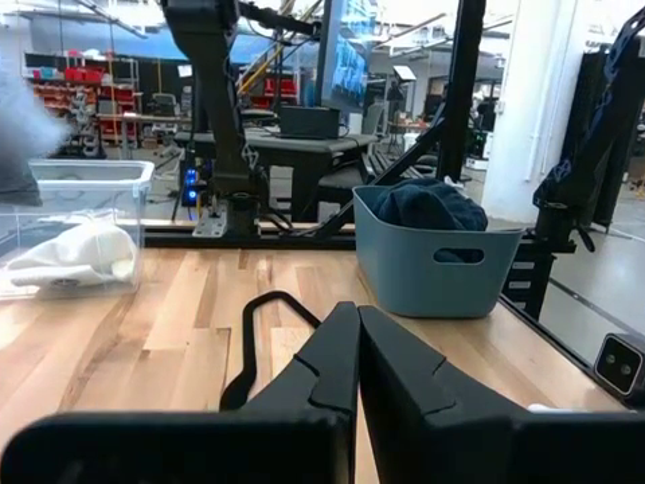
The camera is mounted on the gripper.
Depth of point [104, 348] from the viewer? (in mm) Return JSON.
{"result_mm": 476}

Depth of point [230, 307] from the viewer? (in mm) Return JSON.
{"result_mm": 585}

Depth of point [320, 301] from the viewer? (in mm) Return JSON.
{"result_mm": 614}

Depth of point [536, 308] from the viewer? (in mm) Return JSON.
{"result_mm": 961}

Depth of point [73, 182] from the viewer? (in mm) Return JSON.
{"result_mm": 548}

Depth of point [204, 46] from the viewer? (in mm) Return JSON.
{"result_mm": 541}

